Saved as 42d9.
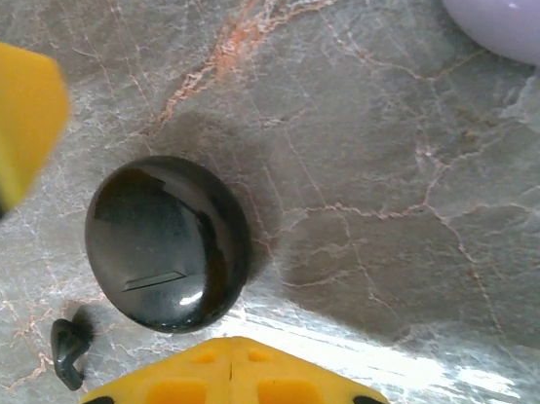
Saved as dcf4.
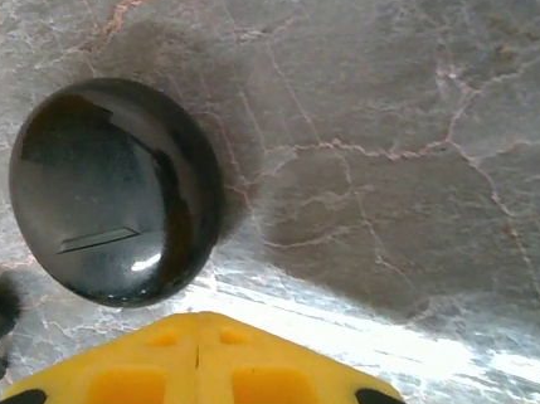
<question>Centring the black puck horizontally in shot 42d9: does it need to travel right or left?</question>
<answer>right</answer>
